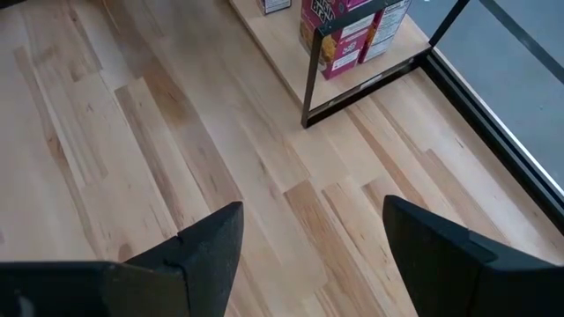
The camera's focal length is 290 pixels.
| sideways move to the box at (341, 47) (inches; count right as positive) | 2 |
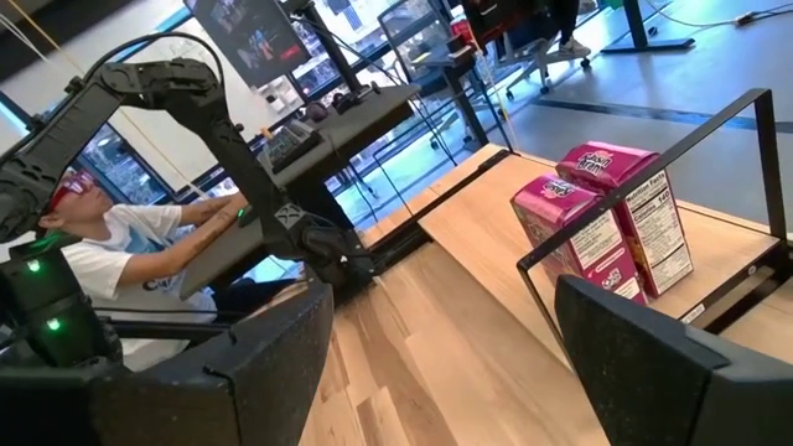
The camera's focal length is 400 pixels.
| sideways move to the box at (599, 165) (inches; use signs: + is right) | 5 |
